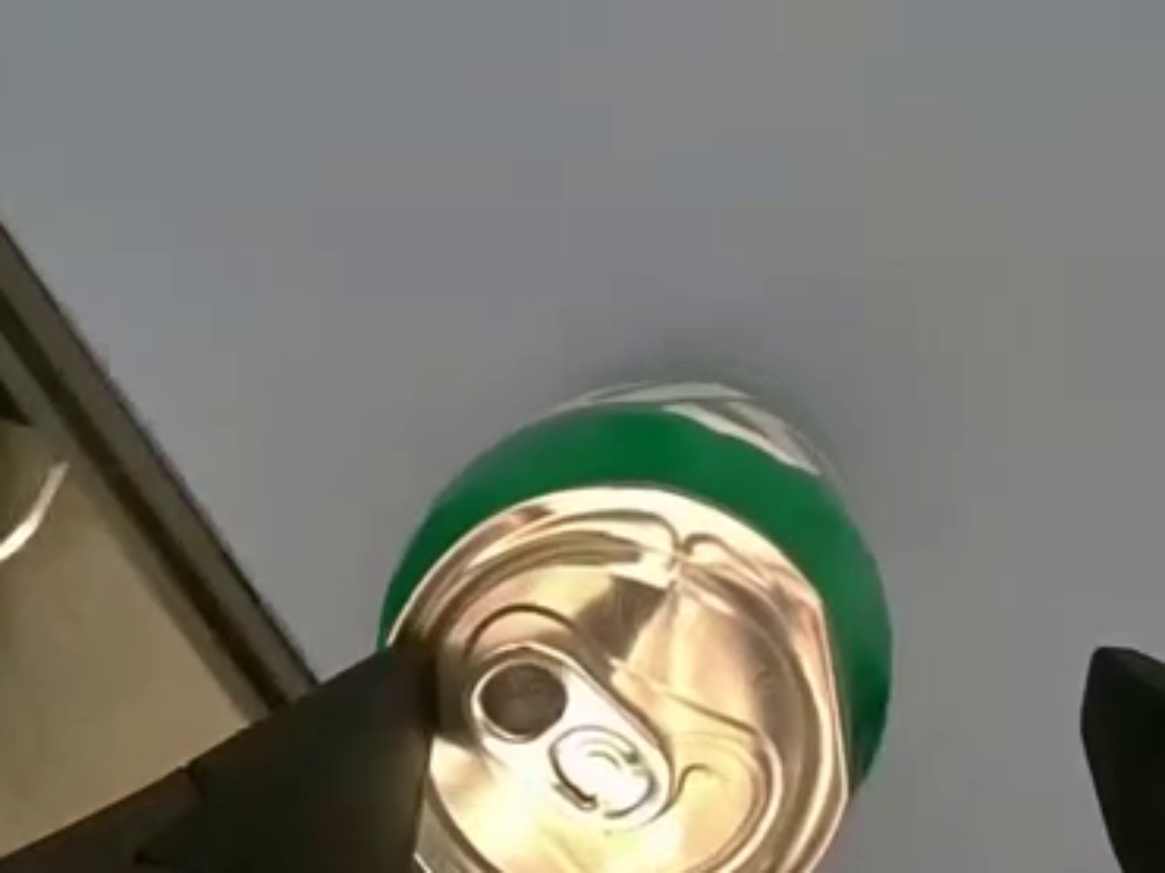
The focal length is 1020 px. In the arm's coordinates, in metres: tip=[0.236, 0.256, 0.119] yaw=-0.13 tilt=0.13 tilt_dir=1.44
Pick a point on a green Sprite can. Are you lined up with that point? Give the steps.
Green Sprite can: at (639, 595)
Where the gripper would land: (769, 694)
Gap right in the image ≈ -0.014 m
Gap up in the image ≈ 0.012 m
Image right, in the arm's axes = (cos(yaw), sin(yaw)) = (cos(-0.13), sin(-0.13)) = (0.992, -0.130)
Image up, in the arm's axes = (-sin(yaw), cos(yaw)) = (0.130, 0.992)
Move = gap right × image right + gap up × image up = -0.014 × (0.992, -0.130) + 0.012 × (0.130, 0.992) = (-0.012, 0.014) m
New position = tip + move = (0.236, 0.256) + (-0.012, 0.014) = (0.224, 0.270) m
Distance to move = √((-0.012)² + 0.014²) = 0.018 m
Lined up (within 0.02 m)? 0.018 < 0.02, so yes
